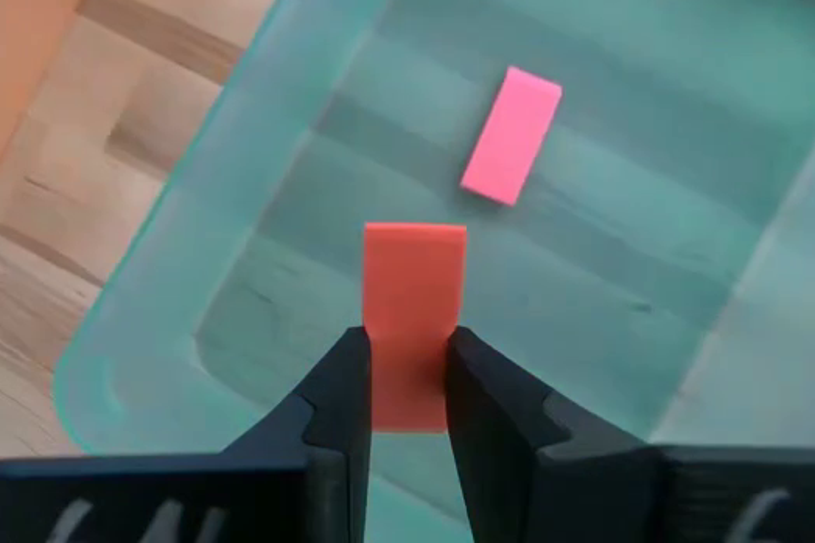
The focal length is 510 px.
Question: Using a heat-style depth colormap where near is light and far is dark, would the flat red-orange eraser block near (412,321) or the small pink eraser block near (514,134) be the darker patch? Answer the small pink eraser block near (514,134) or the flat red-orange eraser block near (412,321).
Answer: The small pink eraser block

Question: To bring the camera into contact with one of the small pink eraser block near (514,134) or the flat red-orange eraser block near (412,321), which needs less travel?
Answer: The flat red-orange eraser block

